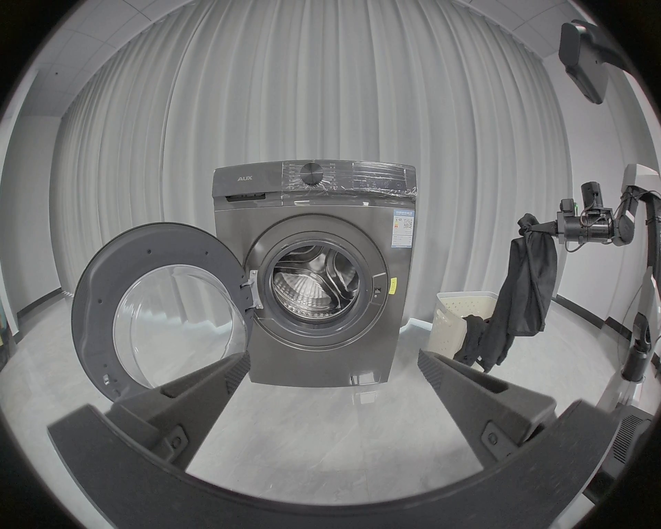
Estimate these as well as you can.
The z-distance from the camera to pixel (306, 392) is 0.671 m.
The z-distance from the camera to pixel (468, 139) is 0.779 m.
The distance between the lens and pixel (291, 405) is 0.607 m.
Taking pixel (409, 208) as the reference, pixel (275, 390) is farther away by 0.178 m.
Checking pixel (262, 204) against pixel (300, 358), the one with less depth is pixel (262, 204).
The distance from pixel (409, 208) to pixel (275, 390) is 0.879 m.
